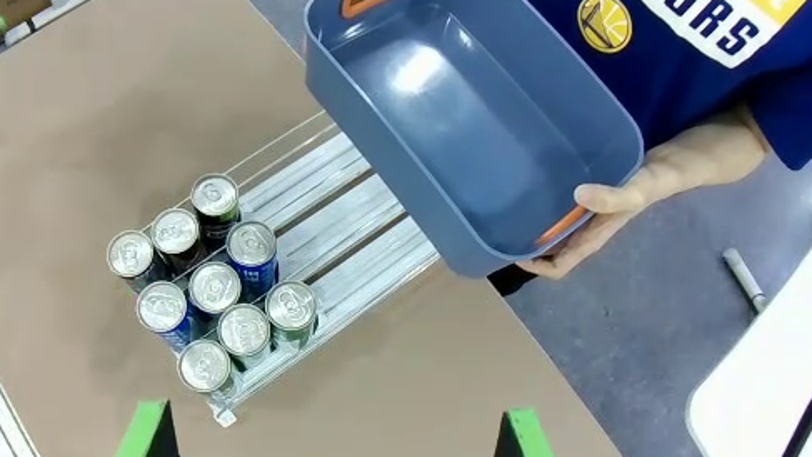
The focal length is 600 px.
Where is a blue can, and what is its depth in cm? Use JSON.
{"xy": [250, 239], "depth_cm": 61.5}
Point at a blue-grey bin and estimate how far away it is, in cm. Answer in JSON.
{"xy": [472, 109], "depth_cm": 57.1}
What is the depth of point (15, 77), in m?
0.833
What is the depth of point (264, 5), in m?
1.946
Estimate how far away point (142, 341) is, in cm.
71.4
